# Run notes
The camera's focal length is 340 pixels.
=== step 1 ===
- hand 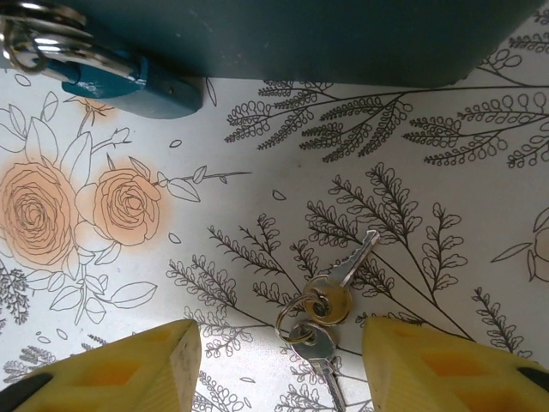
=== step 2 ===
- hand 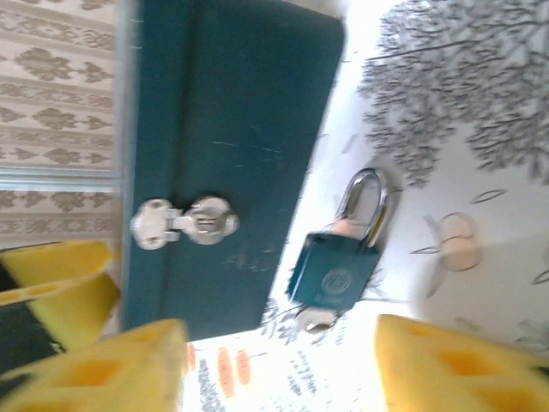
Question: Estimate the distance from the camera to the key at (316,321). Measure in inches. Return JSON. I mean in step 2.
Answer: {"result_in": 5.7}

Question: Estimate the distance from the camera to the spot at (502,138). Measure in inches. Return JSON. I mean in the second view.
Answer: {"result_in": 3.1}

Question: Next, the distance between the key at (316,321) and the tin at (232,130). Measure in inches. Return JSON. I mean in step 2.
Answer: {"result_in": 3.4}

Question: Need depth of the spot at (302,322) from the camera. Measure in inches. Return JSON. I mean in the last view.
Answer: {"result_in": 6.1}

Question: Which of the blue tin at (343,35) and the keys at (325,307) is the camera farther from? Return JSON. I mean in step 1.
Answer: {"result": "keys"}

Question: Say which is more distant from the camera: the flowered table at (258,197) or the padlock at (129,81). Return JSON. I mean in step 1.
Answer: {"result": "flowered table"}

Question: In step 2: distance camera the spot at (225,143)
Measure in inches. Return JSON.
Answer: {"result_in": 4.9}

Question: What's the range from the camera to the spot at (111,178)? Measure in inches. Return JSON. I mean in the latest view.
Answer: {"result_in": 32.3}

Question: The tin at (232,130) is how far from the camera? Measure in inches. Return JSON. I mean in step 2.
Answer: {"result_in": 4.9}

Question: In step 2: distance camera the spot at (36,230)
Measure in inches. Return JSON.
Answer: {"result_in": 29.0}

